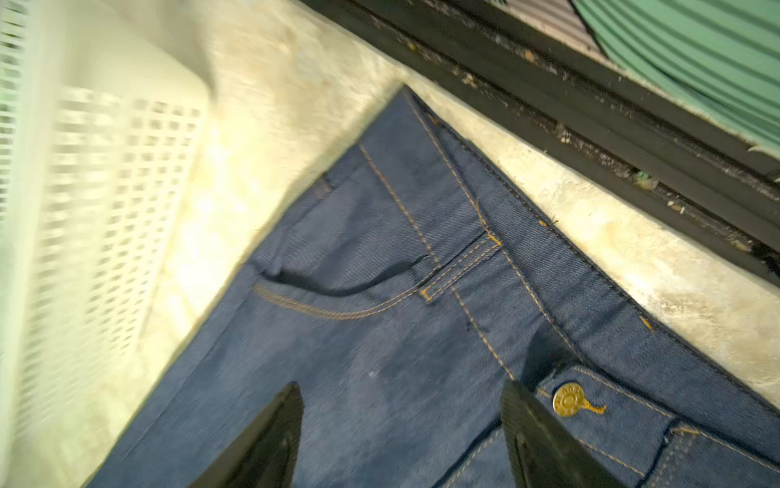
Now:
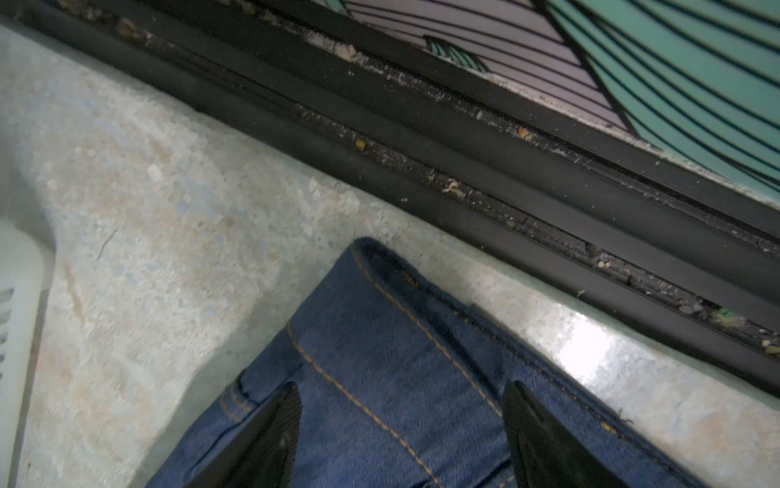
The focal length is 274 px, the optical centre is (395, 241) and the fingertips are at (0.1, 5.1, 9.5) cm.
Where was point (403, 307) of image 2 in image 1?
[426, 128]
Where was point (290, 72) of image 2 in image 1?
out of view
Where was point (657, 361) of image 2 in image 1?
[580, 184]
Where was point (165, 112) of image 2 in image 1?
[297, 10]
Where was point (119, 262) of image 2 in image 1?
[254, 109]
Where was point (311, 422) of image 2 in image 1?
[362, 204]
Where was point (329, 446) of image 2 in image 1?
[371, 220]
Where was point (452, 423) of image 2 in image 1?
[446, 215]
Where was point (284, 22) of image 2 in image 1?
out of view
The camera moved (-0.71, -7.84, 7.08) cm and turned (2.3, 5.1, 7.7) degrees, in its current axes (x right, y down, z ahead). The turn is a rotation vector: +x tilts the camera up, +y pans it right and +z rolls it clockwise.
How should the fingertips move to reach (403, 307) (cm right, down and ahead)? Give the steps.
Match in image 1: (426, 128)
Lens distortion: small, but non-square pixels can throw off triangulation
Estimated depth ≈ 10.1 cm
Right of the camera ≈ 0.3 cm
Down from the camera ≈ 2.2 cm
From the fingertips = (right, down, depth) − fingertips = (0.3, 2.2, 10.1) − (0.1, 5.1, 9.5) = (0.2, -2.9, 0.6) cm
Between the fingers? no
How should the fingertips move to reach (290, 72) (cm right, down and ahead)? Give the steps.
Match in image 1: out of view, so can't triangulate
Estimated depth ≈ 11.8 cm
Right of the camera ≈ -4.6 cm
Down from the camera ≈ -6.8 cm
From the fingertips = (right, down, depth) − fingertips = (-4.6, -6.8, 11.8) − (0.1, 5.1, 9.5) = (-4.7, -11.9, 2.3) cm
Between the fingers? no
